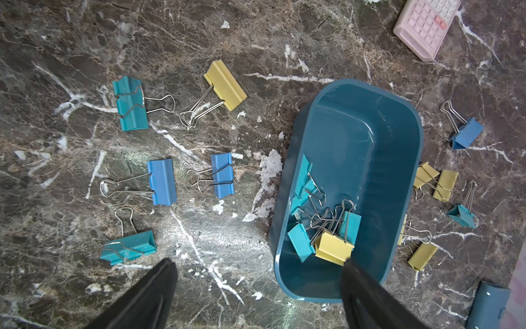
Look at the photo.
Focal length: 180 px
To grasp the yellow clip, what opening width is needed, in metres?
about 0.052 metres
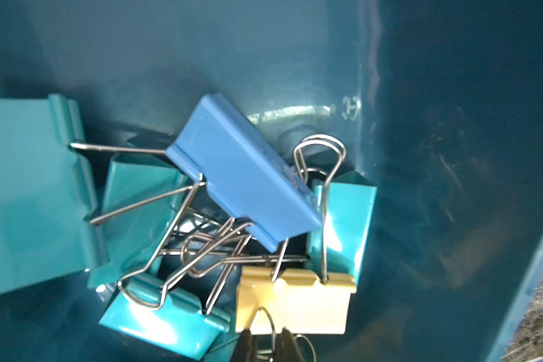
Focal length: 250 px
To grasp the blue clip at (x=246, y=171), what opening width is needed, in metres?
about 0.026 metres
